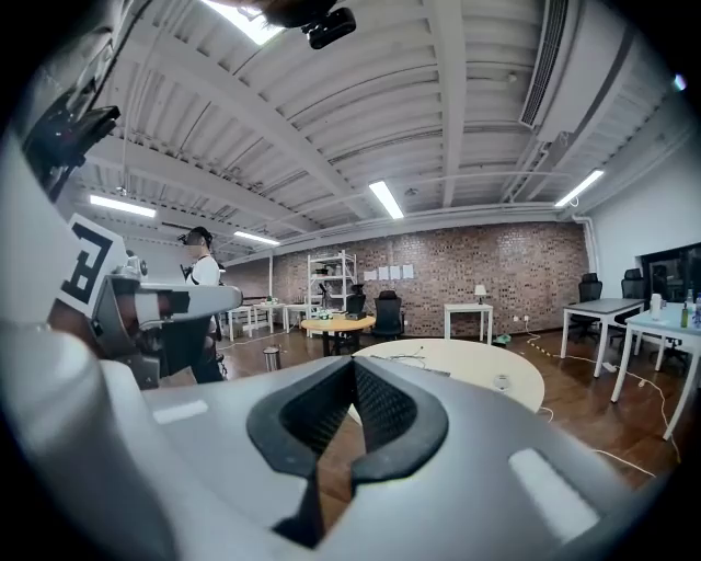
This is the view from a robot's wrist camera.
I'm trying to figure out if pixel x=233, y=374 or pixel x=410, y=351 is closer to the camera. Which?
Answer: pixel x=410, y=351
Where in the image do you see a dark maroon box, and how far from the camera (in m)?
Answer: No dark maroon box visible
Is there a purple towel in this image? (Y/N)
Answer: N
